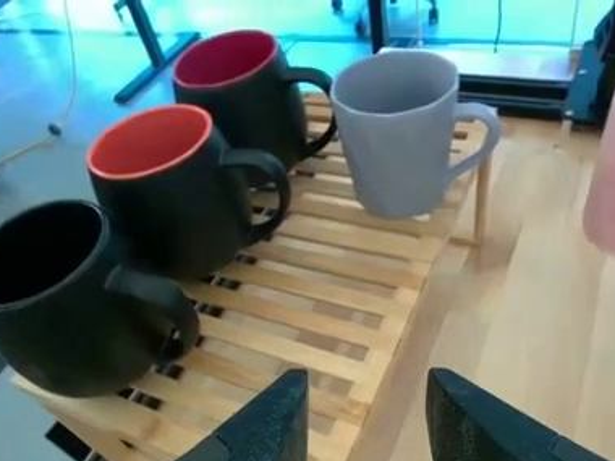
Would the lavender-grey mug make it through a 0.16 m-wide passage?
Yes.
